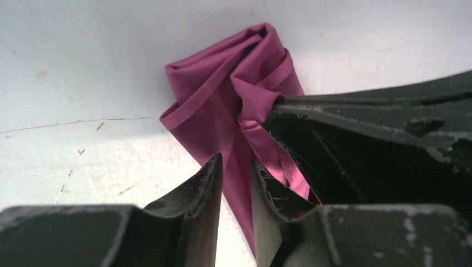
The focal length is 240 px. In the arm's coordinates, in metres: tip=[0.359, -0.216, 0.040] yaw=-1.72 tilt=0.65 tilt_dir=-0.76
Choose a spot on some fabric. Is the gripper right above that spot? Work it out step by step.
Fabric: pixel (230, 110)
Going straight down, the gripper lands at: (223, 150)
Offset right in the picture: about 0.005 m
Offset up in the picture: about 0.028 m
Picture right, in the arm's axes = (cos(yaw), sin(yaw)) = (cos(-1.72), sin(-1.72)) = (-0.149, -0.989)
Picture up, in the arm's axes = (-sin(yaw), cos(yaw)) = (0.989, -0.149)
Move = offset right * picture right + offset up * picture up = 0.005 * (-0.149, -0.989) + 0.028 * (0.989, -0.149) = (0.027, -0.009) m
Goal = tip + move = (0.359, -0.216) + (0.027, -0.009) = (0.386, -0.225) m
Length of the move = sqrt(0.027^2 + (-0.009)^2) = 0.028 m
Lined up (within 0.02 m)? 0.028 >= 0.02, so no
